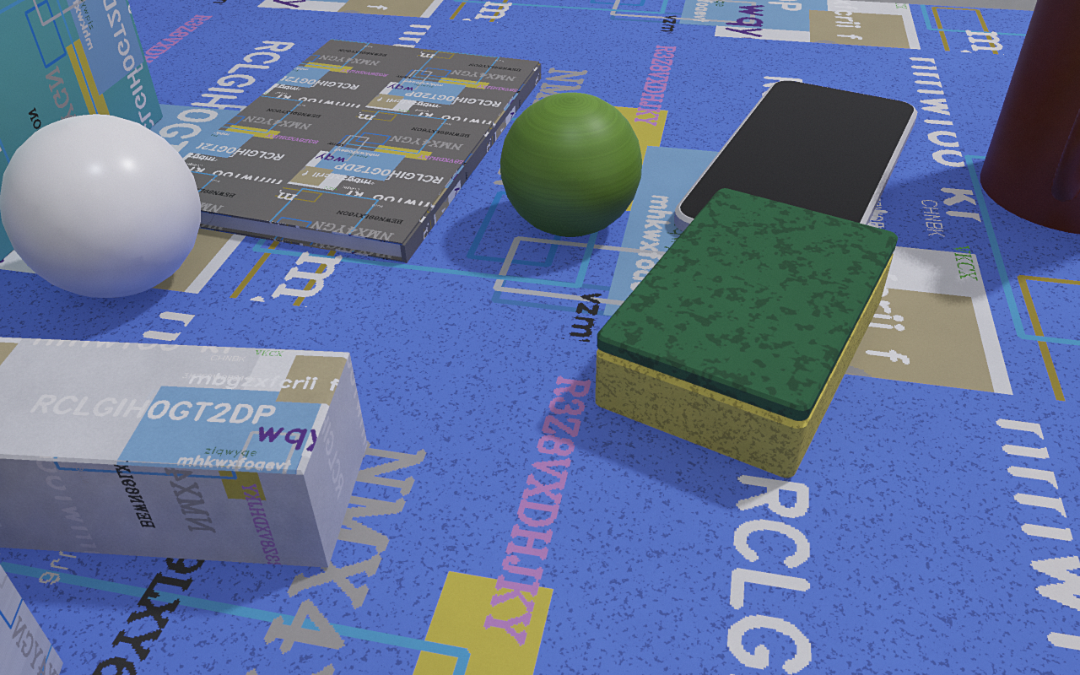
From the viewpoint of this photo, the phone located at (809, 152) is 41.3 cm away.
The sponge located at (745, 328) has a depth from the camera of 28.1 cm.
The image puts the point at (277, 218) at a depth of 37.4 cm.
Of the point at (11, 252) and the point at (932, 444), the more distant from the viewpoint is the point at (11, 252).
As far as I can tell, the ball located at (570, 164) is 33.8 cm from the camera.
